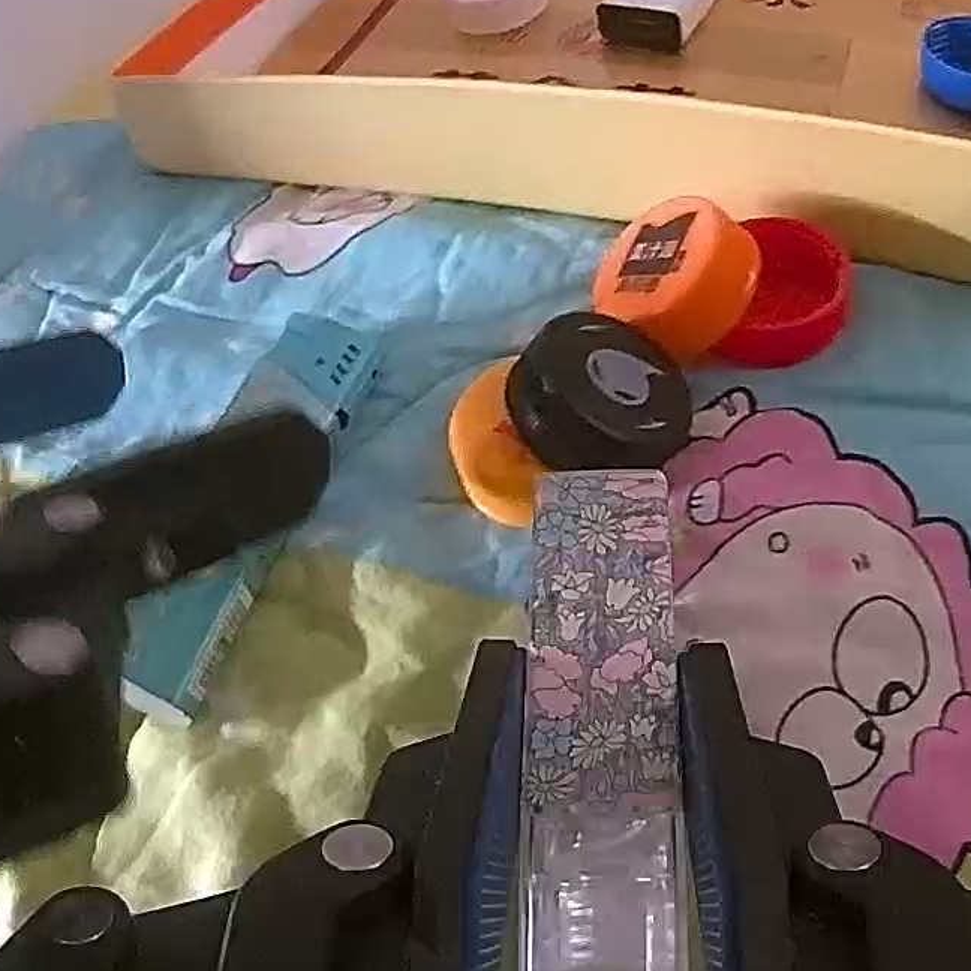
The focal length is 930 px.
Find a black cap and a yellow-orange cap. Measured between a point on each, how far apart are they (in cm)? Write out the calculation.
Black cap: pixel (600, 385), depth ≈ 14.6 cm
Yellow-orange cap: pixel (490, 445), depth ≈ 15.0 cm
Difference across the image ≈ 2.0 cm
Depth difference = 15.0 - 14.6 = 0.4 cm
Straight-line distance = sqrt(difference across the image^2 + depth difference^2) = sqrt(2.0^2 + 0.4^2) = 2.0 cm
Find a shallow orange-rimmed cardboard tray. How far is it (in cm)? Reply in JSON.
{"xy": [702, 161], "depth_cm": 17.5}
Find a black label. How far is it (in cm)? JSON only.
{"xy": [657, 249], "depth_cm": 16.3}
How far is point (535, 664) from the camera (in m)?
0.114
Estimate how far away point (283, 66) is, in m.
0.263
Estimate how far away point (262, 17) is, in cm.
26.6
